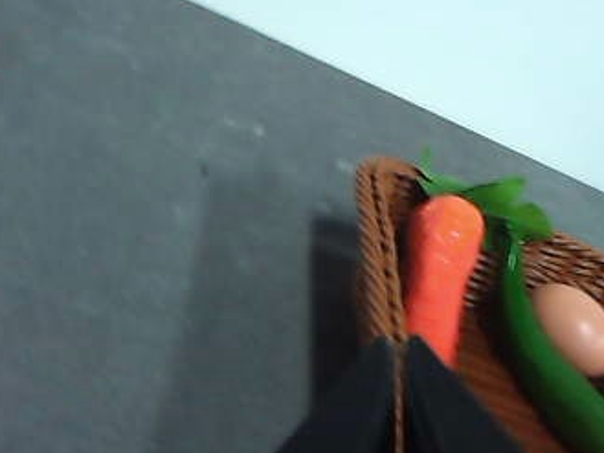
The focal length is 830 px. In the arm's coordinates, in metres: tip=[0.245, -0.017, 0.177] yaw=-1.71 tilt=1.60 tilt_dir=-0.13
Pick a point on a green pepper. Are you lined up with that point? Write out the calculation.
Green pepper: pixel (599, 433)
Going straight down, the gripper lands: below the image
Offset right in the image ≈ 0.164 m
Offset up in the image ≈ 0.217 m
Image right, in the arm's axes = (cos(yaw), sin(yaw)) = (cos(-1.71), sin(-1.71)) = (-0.139, -0.990)
Image up, in the arm's axes = (-sin(yaw), cos(yaw)) = (0.990, -0.139)
Move = offset right · image right + offset up · image up = 0.164 · (-0.139, -0.990) + 0.217 · (0.990, -0.139) = (0.192, -0.193) m
Target = tip + move = (0.245, -0.017) + (0.192, -0.193) = (0.437, -0.210) m
Distance to move = √(0.192² + (-0.193)²) = 0.272 m
Lined up (within 0.02 m)? 0.272 ≥ 0.02, so no
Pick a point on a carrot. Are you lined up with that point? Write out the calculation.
Carrot: pixel (445, 235)
Going straight down, the gripper lands: below the image
Offset right in the image ≈ 0.068 m
Offset up in the image ≈ 0.275 m
Image right, in the arm's axes = (cos(yaw), sin(yaw)) = (cos(-1.71), sin(-1.71)) = (-0.139, -0.990)
Image up, in the arm's axes = (-sin(yaw), cos(yaw)) = (0.990, -0.139)
Move = offset right · image right + offset up · image up = 0.068 · (-0.139, -0.990) + 0.275 · (0.990, -0.139) = (0.263, -0.106) m
Target = tip + move = (0.245, -0.017) + (0.263, -0.106) = (0.508, -0.123) m
Distance to move = √(0.263² + (-0.106)²) = 0.284 m
Lined up (within 0.02 m)? 0.284 ≥ 0.02, so no
